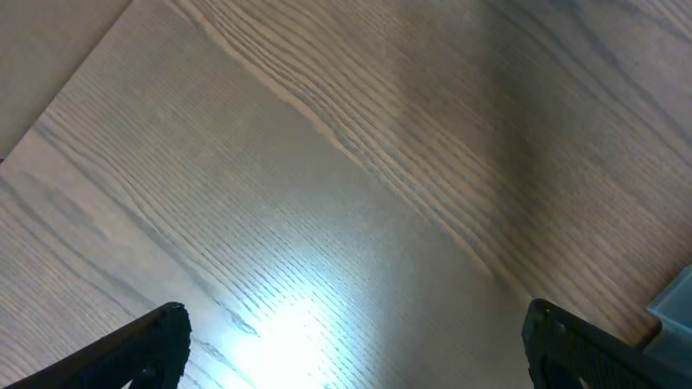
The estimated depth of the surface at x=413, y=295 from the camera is 34cm.
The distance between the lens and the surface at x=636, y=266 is 33cm.
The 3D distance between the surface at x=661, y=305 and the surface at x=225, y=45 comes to 48cm.
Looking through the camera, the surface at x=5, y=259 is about 37cm away.
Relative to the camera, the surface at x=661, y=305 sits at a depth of 32cm.
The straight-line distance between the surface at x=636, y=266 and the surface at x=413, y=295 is 21cm.
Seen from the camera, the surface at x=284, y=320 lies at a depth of 35cm.
